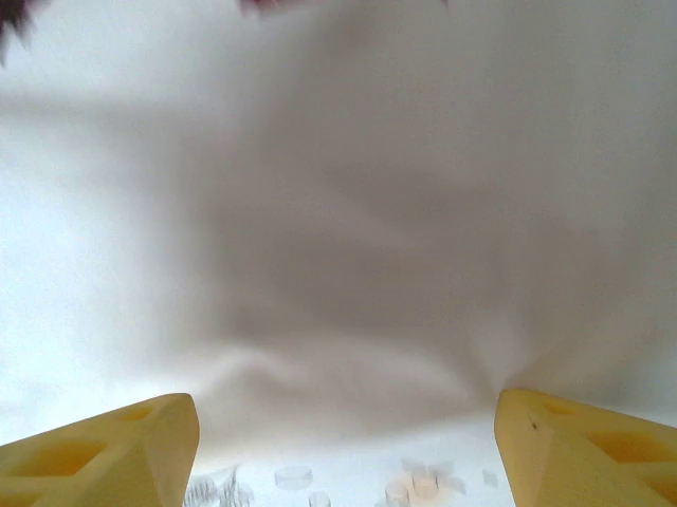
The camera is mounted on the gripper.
Q: Say the depth of the point at (226, 96). [cm] Leave out the unit.
A: 9.8
Q: Say the depth of the point at (635, 204). [cm] Leave out the unit.
A: 8.7
Q: Say the depth of the point at (451, 47). [cm] Leave out the unit.
A: 8.7
Q: Say the depth of the point at (651, 121). [cm] Leave out the unit.
A: 8.3
Q: Say the depth of the point at (245, 136). [cm] Leave out the unit.
A: 9.9
Q: Say the depth of the point at (657, 166). [cm] Leave out the unit.
A: 8.5
Q: how far is the point at (451, 47) from the point at (226, 96) in real life
[cm] Leave out the unit.
A: 5.2
